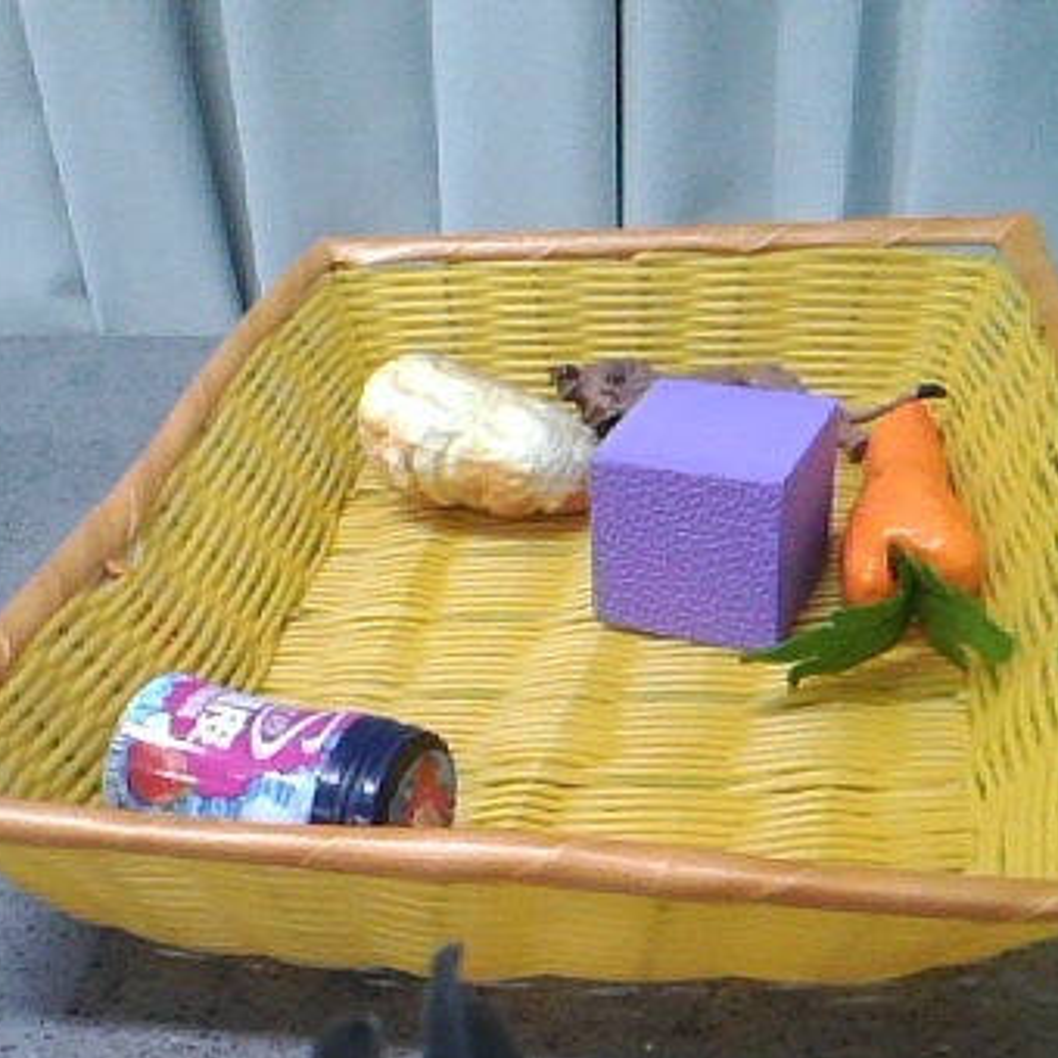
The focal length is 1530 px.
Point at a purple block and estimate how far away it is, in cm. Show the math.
Location: (714, 480)
Edges: (695, 639), (722, 385)
Size in pixels = √((722 − 695)² + (639 − 385)²) = 255 px
True size ≈ 8.1 cm
Depth = focal length × true size / size in pixels = 1530 × 8.1 / 255 = 48.6 cm
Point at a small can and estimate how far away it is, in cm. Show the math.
Location: (200, 748)
Edges: (116, 736), (452, 778)
Size in pixels = √((452 − 116)² + (778 − 736)²) = 339 px
True size ≈ 8.4 cm
Depth = focal length × true size / size in pixels = 1530 × 8.4 / 339 = 37.9 cm
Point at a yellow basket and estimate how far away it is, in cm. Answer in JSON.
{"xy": [670, 816], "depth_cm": 40.8}
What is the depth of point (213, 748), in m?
0.37
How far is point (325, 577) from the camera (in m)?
0.54
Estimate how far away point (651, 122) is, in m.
0.70
